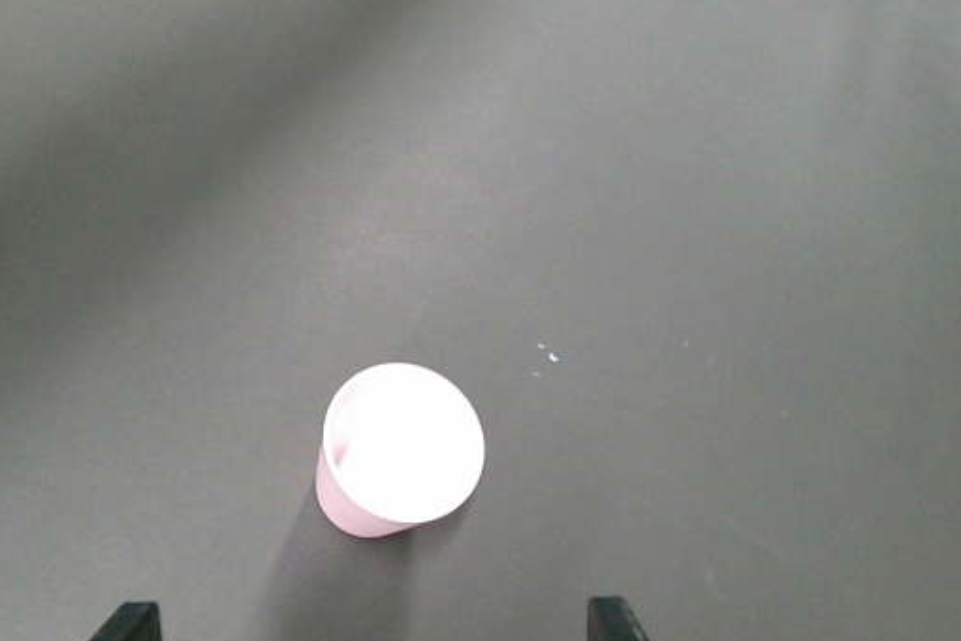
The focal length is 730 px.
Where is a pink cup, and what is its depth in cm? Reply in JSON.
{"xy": [393, 478], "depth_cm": 40.0}
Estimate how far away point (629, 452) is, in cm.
46.7
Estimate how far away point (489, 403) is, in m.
0.45
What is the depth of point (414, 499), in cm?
38.5
